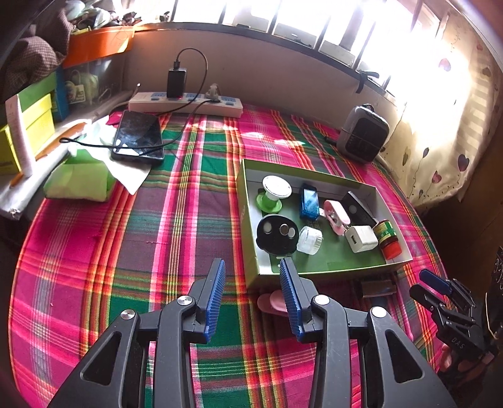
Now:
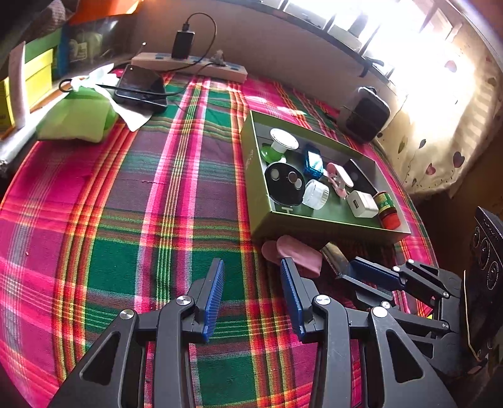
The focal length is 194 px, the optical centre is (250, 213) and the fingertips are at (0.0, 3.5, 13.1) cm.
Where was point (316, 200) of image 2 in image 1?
[309, 247]
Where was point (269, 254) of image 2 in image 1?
[264, 306]
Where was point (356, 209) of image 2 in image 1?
[354, 244]
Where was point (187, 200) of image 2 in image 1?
[187, 259]
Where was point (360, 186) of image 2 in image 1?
[358, 219]
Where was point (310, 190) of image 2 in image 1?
[303, 237]
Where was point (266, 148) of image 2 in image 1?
[261, 195]
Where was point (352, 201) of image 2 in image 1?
[350, 236]
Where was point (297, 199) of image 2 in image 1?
[291, 247]
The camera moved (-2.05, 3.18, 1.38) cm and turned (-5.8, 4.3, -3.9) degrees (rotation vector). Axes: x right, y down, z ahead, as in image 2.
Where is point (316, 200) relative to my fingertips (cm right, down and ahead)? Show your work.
Same point in image 1: (309, 247)
Lens distortion: too large to triangulate
Depth ≈ 18.1 cm
Right of the camera ≈ 6.4 cm
Down from the camera ≈ -1.3 cm
Offset = (right, down, depth) − fingertips = (6.4, -1.3, 18.1) − (0.0, 3.5, 13.1) = (6.4, -4.8, 5.0) cm
Is that point where the fingertips would close? no
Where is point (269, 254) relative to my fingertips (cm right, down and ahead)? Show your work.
Same point in image 1: (264, 306)
Lens distortion: too large to triangulate
Depth ≈ 14.4 cm
Right of the camera = (x − centre x) × depth ÷ focal length = (269 − 250) × 14.4 ÷ 194 = 1.4 cm
Down from the camera = (y − centre y) × depth ÷ focal length = (254 − 213) × 14.4 ÷ 194 = 3.0 cm
Offset = (right, down, depth) − fingertips = (1.4, 3.0, 14.4) − (0.0, 3.5, 13.1) = (1.4, -0.5, 1.3) cm
Is that point where the fingertips would close? maybe
